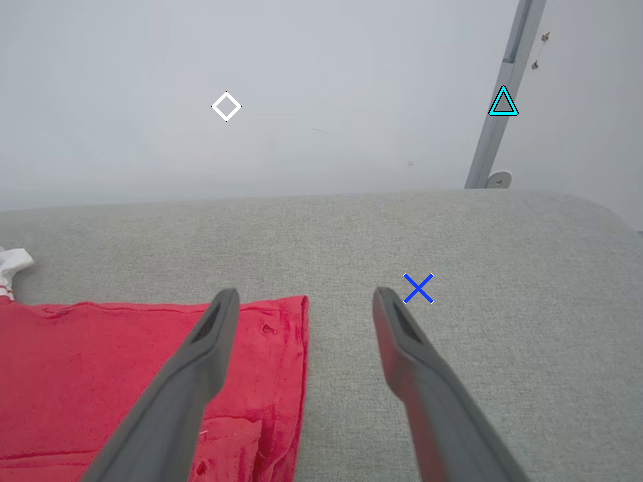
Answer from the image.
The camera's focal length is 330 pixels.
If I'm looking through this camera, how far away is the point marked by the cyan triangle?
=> The image puts the point marked by the cyan triangle at a depth of 548 millimetres.
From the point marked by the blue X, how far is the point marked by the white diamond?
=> As the crow flies, the point marked by the blue X to the point marked by the white diamond is 393 millimetres.
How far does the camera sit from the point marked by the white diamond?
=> The camera sees the point marked by the white diamond at a depth of 497 millimetres.
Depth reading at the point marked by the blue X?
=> Relative to the camera, the point marked by the blue X sits at a depth of 297 millimetres.
